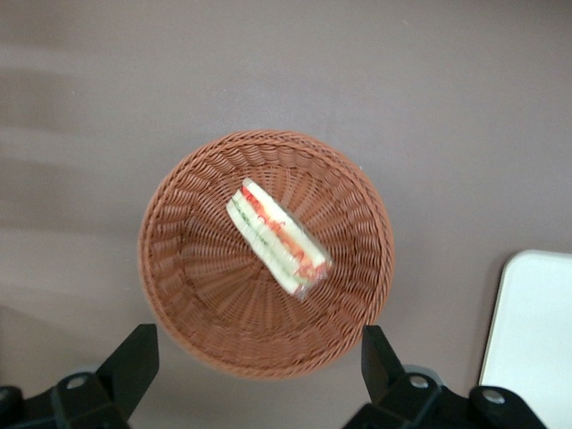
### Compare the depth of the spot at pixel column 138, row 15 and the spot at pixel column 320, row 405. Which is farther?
I think the spot at pixel column 320, row 405.

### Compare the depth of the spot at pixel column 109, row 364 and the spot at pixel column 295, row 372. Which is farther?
I think the spot at pixel column 295, row 372.

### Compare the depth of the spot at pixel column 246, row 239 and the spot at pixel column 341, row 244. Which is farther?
I think the spot at pixel column 341, row 244.

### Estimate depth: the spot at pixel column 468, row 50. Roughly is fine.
I'd estimate 426mm.

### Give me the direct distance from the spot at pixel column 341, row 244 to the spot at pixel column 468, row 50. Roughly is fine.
That's roughly 287mm.

